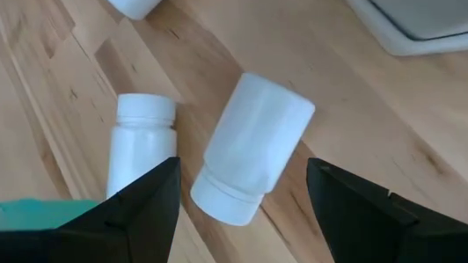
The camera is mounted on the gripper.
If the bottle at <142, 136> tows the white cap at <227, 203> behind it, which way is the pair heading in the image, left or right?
left
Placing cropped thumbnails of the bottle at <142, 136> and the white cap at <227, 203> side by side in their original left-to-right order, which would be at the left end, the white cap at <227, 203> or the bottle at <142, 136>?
the bottle
